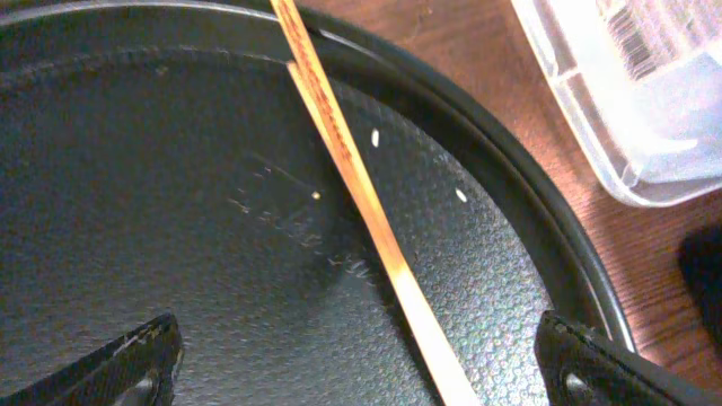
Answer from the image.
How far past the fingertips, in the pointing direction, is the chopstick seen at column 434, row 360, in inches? 1.3
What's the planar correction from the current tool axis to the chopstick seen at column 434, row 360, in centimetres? right: 3.0 / down: 4.8
